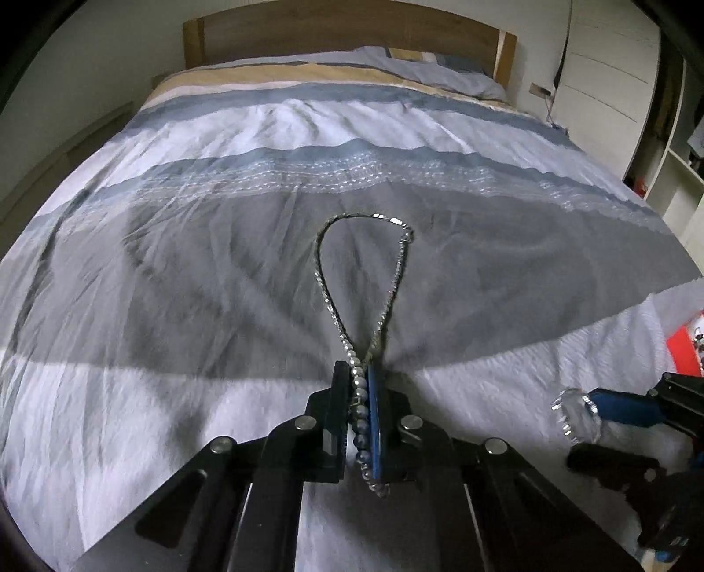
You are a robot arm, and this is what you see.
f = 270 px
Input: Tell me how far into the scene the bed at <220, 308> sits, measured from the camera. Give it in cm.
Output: About 13.1 cm.
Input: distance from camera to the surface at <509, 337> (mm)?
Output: I'd say 130 mm.
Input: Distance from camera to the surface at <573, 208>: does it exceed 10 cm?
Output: Yes
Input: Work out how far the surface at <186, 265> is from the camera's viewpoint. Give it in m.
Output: Maybe 0.145 m.
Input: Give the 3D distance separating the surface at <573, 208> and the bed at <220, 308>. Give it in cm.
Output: That's roughly 39.1 cm.
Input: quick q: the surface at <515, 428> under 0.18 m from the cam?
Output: Yes
